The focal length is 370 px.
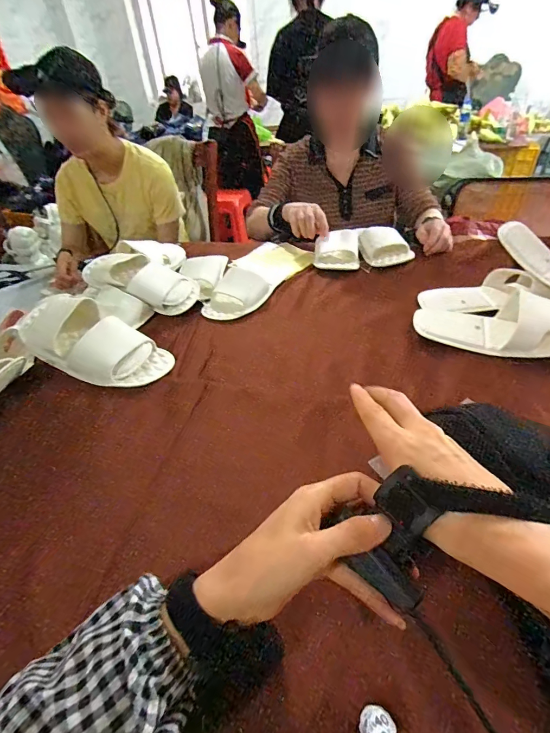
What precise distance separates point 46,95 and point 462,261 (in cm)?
103.8

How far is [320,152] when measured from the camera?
1.10 metres

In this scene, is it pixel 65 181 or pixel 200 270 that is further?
pixel 65 181

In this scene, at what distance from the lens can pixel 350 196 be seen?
111.7 cm

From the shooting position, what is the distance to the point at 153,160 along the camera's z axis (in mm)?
1103

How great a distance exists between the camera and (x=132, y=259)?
2.422 feet

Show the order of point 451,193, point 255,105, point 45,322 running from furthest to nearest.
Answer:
point 255,105 → point 451,193 → point 45,322

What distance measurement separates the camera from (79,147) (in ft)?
3.44

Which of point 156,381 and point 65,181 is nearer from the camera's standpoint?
point 156,381

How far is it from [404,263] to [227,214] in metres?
1.94

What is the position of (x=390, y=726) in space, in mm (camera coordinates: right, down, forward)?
(78, 244, 251)

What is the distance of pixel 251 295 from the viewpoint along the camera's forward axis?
0.72 meters

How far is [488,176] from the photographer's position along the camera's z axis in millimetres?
2062

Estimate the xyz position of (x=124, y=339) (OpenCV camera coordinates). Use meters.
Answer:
(-0.276, -0.049, 0.680)

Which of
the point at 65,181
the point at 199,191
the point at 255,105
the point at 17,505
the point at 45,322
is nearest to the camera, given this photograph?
the point at 17,505

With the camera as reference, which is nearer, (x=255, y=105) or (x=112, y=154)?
(x=112, y=154)

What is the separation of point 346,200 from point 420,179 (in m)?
0.21

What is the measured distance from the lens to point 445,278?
0.78 m

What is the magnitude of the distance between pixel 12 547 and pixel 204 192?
144.0cm

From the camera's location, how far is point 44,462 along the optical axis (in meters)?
0.57

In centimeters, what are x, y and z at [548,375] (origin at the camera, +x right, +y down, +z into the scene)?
(37.9, 1.2, 51.5)

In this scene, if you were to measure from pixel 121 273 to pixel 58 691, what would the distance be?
66.2 centimetres

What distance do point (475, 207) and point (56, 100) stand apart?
2160mm
